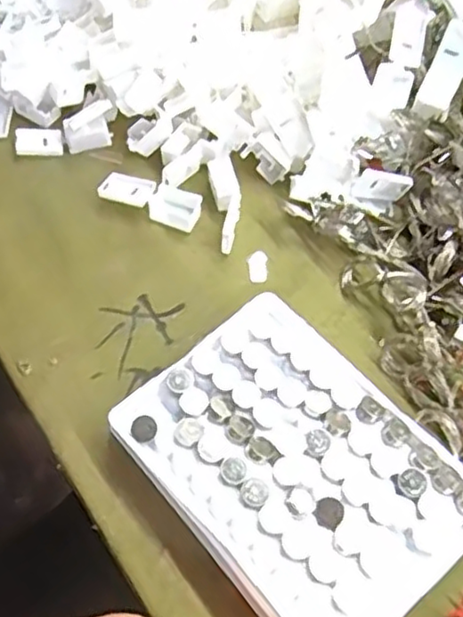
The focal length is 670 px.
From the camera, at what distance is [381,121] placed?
361 mm

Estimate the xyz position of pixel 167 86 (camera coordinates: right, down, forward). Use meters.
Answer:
(-0.035, -0.124, 0.368)

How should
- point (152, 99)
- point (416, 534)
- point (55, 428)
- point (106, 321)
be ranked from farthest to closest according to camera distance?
point (152, 99) > point (106, 321) > point (55, 428) > point (416, 534)

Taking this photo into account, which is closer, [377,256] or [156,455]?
[156,455]

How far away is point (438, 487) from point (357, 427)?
1.46 inches

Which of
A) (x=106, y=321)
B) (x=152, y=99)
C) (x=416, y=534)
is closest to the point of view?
(x=416, y=534)

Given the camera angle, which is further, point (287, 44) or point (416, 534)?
point (287, 44)

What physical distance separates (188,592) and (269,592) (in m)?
0.035

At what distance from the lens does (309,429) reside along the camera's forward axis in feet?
0.915

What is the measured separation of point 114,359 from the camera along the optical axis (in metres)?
0.319

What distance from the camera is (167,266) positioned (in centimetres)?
34.7

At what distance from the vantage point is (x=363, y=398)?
28.5cm

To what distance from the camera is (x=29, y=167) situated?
0.378 m

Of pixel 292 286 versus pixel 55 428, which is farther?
pixel 292 286

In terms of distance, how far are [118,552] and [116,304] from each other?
0.116m

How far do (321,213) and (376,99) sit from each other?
0.231ft

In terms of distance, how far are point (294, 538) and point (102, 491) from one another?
0.084m

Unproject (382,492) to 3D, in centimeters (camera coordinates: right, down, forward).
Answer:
(5.8, 7.1, 26.8)

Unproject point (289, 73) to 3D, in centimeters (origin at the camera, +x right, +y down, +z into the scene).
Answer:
(3.2, -12.8, 36.2)

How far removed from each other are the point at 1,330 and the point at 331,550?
180mm

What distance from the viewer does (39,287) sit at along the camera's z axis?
0.335 metres

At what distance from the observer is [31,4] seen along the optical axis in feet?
1.363

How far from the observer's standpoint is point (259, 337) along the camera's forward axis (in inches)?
11.81
